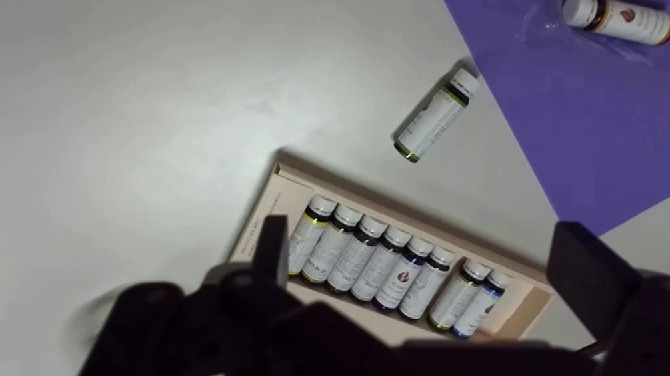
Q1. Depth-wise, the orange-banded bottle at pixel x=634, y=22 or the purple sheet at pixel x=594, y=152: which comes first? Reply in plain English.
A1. Pretty sure it's the orange-banded bottle.

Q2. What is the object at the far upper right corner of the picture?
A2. A small bottle with a white cap

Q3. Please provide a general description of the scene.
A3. A shallow, light brown box holding a row of small labelled bottles with white caps rests on a pale surface. Another such bottle lies on the surface outside the box, and one more lies on a purple area at the upper right. Dark gripper parts are visible along the lower edge of the picture.

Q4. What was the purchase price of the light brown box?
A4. The photo cannot show its price.

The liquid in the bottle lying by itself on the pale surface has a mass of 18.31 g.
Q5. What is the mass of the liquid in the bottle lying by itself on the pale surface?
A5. The mass of the liquid is 18.31 g.

